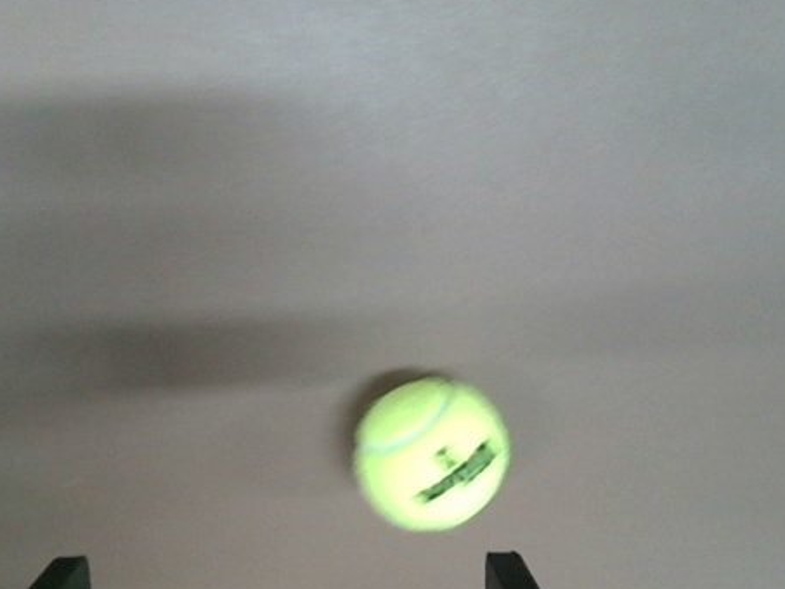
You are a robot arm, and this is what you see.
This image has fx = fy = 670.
Prompt: In this image, is the yellow-green tennis ball at (430, 458) narrower than 50 mm? Return JSON.
Response: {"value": false}

